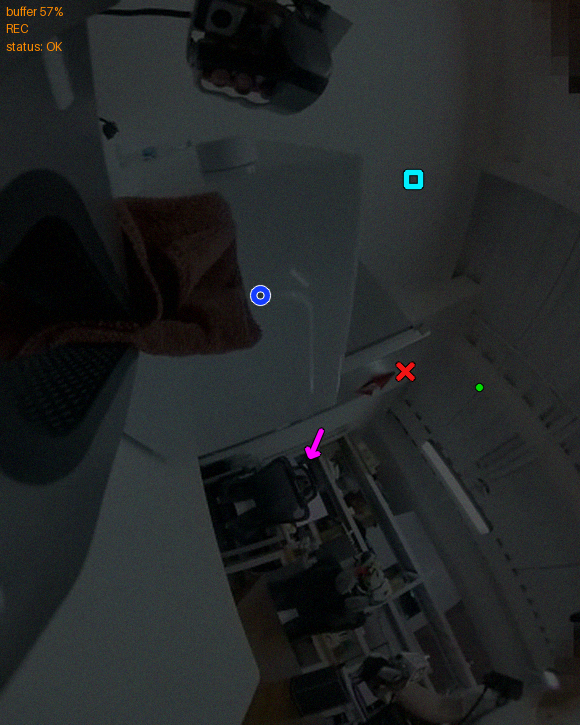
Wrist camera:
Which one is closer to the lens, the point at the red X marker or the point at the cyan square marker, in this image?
the point at the cyan square marker
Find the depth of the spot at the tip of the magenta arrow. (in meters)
3.29m
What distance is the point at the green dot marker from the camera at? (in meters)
1.98m
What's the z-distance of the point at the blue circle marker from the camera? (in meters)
0.15m
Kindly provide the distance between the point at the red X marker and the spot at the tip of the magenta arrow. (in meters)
1.83m
